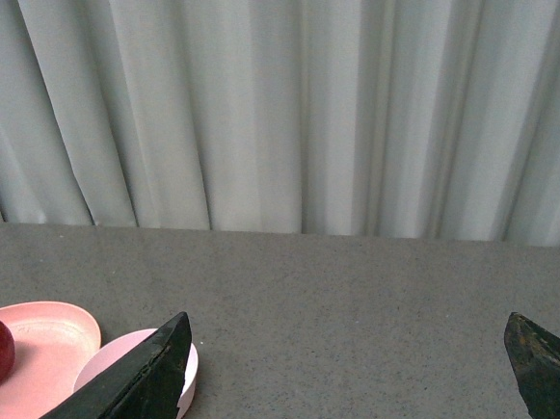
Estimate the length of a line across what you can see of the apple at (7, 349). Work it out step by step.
Physical span: about 5.4 cm
Opposite edges: (7, 328), (7, 376)
Apparent span = 376 - 328 = 48 px
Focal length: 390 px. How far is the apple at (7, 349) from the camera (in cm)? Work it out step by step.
Distance = focal length * physical span / apparent span = 390 * 5.4 / 48 = 43.9 cm
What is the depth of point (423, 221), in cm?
71.2
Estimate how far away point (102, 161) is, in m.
0.66
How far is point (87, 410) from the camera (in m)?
0.07
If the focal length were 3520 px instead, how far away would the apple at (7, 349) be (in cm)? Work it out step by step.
Distance = focal length * physical span / apparent span = 3520 * 5.4 / 48 = 396.0 cm
